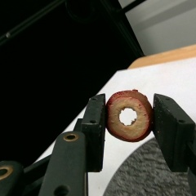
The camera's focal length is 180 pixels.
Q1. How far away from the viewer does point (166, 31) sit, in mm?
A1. 1508 millimetres

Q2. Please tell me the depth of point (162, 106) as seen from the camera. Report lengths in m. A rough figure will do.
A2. 0.08 metres

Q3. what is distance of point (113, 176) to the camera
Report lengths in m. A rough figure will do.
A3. 0.24 metres

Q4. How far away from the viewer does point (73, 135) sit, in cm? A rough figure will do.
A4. 7 centimetres

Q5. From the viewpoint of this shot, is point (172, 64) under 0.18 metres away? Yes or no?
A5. no

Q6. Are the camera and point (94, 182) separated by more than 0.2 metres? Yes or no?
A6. yes

